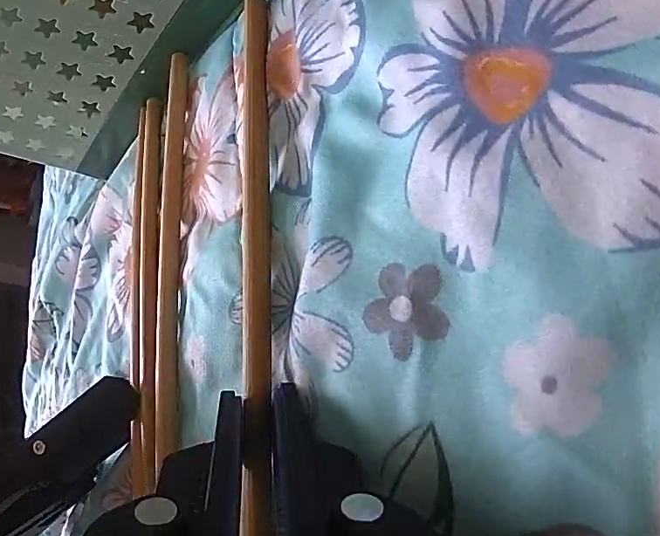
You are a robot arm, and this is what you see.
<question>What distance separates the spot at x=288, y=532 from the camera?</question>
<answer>~74mm</answer>
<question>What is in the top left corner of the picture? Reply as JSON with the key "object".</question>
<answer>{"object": "green container or panel with star-shaped holes"}</answer>
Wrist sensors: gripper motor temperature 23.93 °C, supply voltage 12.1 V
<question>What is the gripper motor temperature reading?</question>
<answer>The gripper motor temperature is 23.93 °C.</answer>
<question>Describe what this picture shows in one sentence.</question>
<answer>A black gripper is closed around or lined up with one of several thin wooden sticks lying on a light teal floral cloth, with a green object with star-shaped holes nearby.</answer>
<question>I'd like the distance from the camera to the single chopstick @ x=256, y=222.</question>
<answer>~135mm</answer>
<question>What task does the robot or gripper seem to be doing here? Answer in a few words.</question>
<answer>Picking up a thin wooden stick</answer>
